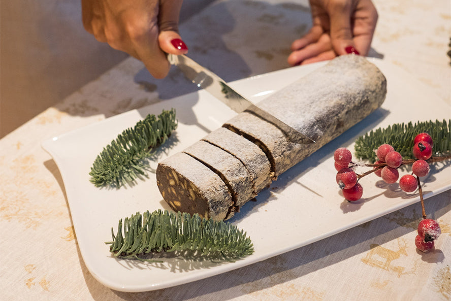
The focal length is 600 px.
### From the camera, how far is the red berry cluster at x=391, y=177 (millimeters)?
530 millimeters.

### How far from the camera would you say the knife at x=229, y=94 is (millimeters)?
599 millimeters.

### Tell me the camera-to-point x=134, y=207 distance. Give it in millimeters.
550 millimeters.

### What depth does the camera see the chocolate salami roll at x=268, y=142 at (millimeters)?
549 millimeters.

